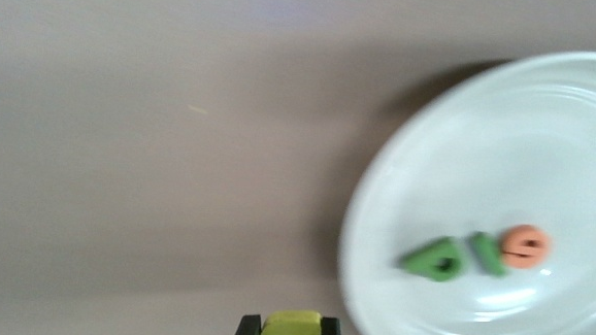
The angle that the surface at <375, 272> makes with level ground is 27 degrees.
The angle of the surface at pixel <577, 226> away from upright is 89 degrees.
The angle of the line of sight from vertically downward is 19 degrees.
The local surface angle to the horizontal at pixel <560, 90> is 27 degrees.
